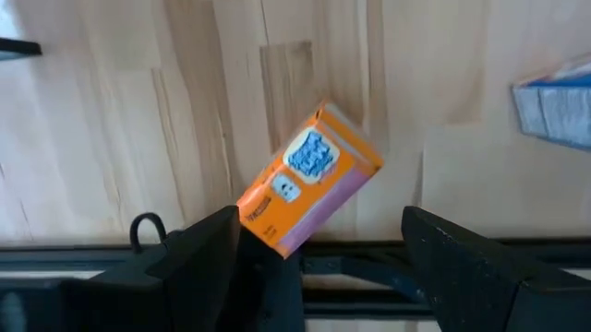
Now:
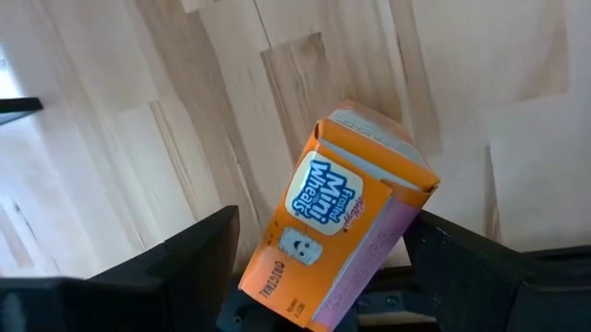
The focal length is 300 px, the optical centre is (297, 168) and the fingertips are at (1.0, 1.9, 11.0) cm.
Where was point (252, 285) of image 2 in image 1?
[243, 211]
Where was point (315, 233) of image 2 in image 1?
[298, 181]
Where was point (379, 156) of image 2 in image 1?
[353, 138]
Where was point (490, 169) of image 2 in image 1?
[421, 172]
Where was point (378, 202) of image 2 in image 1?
[345, 168]
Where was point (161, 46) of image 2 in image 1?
[172, 21]
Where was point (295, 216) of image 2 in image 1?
[288, 167]
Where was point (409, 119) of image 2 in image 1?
[368, 123]
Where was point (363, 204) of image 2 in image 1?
[335, 167]
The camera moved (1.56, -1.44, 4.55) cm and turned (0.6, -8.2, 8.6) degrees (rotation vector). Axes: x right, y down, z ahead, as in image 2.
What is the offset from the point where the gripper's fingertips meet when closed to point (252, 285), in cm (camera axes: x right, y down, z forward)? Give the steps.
In image 1: (243, 211)
Lens distortion: small
With the camera's turn undone = (243, 211) rotated by (-0.6, 8.2, -8.6) degrees = (293, 218)
Parallax in y = 218 - 285 = -67 px
Pixels from centre = 218 - 168 = 50 px
Depth = (focal length * move down - pixels from centre * move ahead) / parallax = (300 * (-1.44) - 50 * 4.55) / (-67) = (-432 - 227.5) / (-67) = -659.5 / (-67) = 9.8 cm
Right of the camera = (x - centre x) * depth / focal length = (252 - 297) * 9.8 / 300 = -1.5 cm
Down from the camera = (y - centre y) * depth / focal length = (285 - 168) * 9.8 / 300 = 3.8 cm
Offset = (right, down, depth) - fingertips = (-1.5, 3.8, 9.8) - (1.0, 1.9, 11.0) = (-2.5, 1.9, -1.2) cm
Between the fingers? maybe
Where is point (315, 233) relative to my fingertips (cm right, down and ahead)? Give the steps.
In image 1: (298, 181)
Lens distortion: small
With the camera's turn undone = (298, 181) rotated by (-0.6, 8.2, -8.6) degrees = (343, 181)
Parallax in y = 181 - 233 = -52 px
Pixels from centre = 181 - 168 = 13 px
Depth = (focal length * move down - pixels from centre * move ahead) / parallax = (300 * (-1.44) - 13 * 4.55) / (-52) = (-432 - 59.15) / (-52) = -491.15 / (-52) = 9.4 cm
Right of the camera = (x - centre x) * depth / focal length = (315 - 297) * 9.4 / 300 = 0.6 cm
Down from the camera = (y - centre y) * depth / focal length = (233 - 168) * 9.4 / 300 = 2.0 cm
Offset = (right, down, depth) - fingertips = (0.6, 2.0, 9.4) - (1.0, 1.9, 11.0) = (-0.4, 0.1, -1.6) cm
Between the fingers? yes
